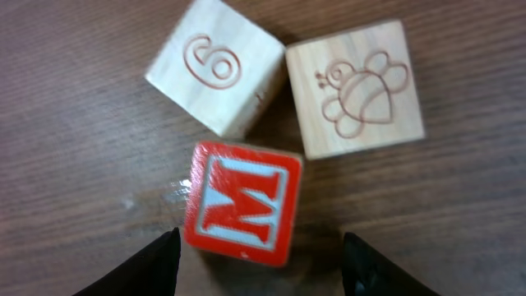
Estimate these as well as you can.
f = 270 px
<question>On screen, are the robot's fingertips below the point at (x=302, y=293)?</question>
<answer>No.</answer>
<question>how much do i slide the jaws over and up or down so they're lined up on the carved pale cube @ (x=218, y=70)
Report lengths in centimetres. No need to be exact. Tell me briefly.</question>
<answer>Slide 1 cm to the left and 6 cm up.</answer>
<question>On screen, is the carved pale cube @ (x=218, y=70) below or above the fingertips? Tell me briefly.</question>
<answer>In the image, the carved pale cube @ (x=218, y=70) is above the fingertips.</answer>
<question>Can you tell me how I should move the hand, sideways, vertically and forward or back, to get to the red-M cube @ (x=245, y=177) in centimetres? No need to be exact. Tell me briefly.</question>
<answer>It needs 0 cm to the left, 3 cm up and 1 cm back.</answer>
